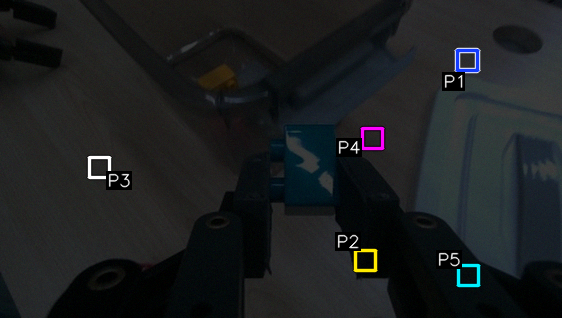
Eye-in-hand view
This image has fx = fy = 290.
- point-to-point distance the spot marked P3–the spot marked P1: 388 millimeters
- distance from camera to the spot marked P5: 54 millimeters
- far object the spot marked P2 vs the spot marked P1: The spot marked P1
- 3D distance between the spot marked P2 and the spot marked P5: 27 millimeters
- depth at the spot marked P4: 265 millimeters
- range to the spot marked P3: 264 millimeters
